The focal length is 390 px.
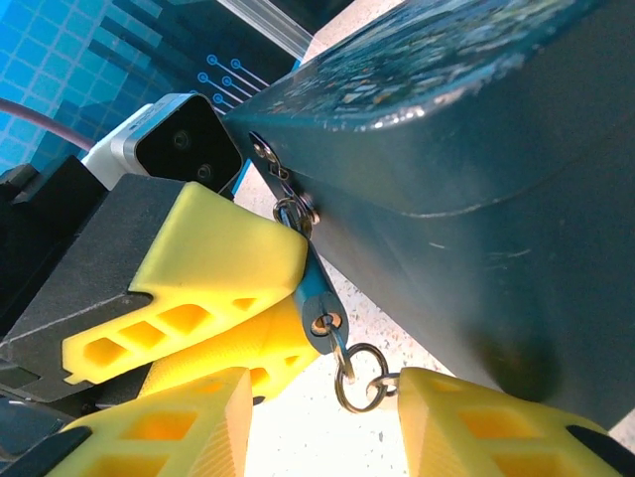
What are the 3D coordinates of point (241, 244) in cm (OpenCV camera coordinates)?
(-1.9, 0.1, 9.6)

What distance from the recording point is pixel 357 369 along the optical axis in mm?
220

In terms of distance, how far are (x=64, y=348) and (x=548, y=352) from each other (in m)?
0.102

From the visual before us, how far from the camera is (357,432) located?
0.199 meters

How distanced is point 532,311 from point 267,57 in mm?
782

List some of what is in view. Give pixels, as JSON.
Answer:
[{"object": "very small silvery key", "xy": [386, 380]}, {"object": "small wire ring", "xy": [340, 383]}]

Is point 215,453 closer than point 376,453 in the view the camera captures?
Yes

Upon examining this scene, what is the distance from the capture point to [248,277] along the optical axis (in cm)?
9.2

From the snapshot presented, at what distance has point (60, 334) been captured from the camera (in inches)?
3.43

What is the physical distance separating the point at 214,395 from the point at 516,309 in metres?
0.057

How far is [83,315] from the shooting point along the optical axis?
8.5cm

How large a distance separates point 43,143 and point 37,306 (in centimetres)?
66.4

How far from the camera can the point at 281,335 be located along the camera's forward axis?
104 millimetres

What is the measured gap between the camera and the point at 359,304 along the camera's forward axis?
24.5 centimetres

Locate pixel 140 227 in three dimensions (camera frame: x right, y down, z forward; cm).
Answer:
(-4.5, -0.4, 9.8)

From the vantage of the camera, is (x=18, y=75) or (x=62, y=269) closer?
(x=62, y=269)

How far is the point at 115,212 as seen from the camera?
108 millimetres

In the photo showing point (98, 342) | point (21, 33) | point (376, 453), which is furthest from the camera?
point (21, 33)
